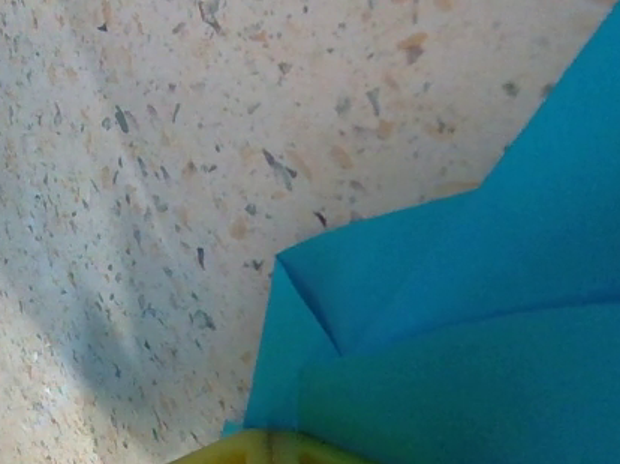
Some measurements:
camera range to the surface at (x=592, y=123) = 0.048 metres
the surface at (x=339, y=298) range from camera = 0.073 metres
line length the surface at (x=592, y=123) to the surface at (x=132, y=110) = 0.075 metres
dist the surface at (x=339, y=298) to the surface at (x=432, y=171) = 0.020 metres
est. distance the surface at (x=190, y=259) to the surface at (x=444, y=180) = 0.051 metres
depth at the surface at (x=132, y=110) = 0.100 metres
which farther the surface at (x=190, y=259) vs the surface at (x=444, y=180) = the surface at (x=190, y=259)
